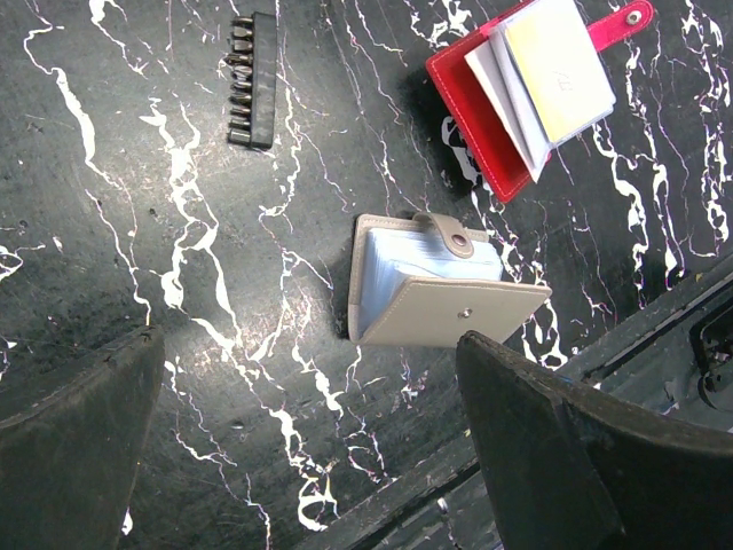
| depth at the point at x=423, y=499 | 35.9cm. |
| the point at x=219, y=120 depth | 28.0cm. |
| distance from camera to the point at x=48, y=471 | 8.0cm. |
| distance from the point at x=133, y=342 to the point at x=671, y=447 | 11.4cm. |
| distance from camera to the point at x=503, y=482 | 11.7cm. |
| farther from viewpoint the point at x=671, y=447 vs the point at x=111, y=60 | The point at x=111, y=60. |
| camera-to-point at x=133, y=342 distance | 12.3cm. |
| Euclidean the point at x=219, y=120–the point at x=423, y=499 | 29.1cm. |
